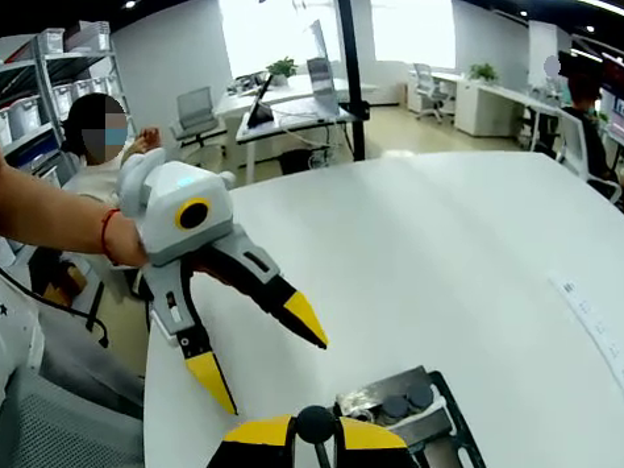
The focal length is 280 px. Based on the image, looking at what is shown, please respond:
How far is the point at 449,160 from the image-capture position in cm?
65.0

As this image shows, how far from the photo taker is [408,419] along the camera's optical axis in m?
0.167

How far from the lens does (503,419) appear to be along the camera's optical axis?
0.181 metres

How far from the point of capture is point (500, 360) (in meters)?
0.233

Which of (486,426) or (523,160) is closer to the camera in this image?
(486,426)

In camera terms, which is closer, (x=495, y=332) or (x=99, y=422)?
(x=99, y=422)

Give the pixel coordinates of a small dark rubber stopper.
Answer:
(316, 422)

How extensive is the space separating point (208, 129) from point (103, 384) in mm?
3204

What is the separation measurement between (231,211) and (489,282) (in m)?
0.333

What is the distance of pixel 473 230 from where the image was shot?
0.415 metres

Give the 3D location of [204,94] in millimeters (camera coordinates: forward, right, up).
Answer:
(2990, -1286, 1788)

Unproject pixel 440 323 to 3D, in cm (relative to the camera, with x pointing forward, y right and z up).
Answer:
(28.5, 14.9, -9.8)

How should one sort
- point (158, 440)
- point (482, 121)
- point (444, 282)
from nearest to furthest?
1. point (158, 440)
2. point (444, 282)
3. point (482, 121)

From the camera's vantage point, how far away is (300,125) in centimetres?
62.6

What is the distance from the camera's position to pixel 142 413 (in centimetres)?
27.5

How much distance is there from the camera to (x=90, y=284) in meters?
1.332

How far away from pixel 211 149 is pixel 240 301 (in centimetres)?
351.8

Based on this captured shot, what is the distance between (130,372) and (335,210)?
0.449 metres
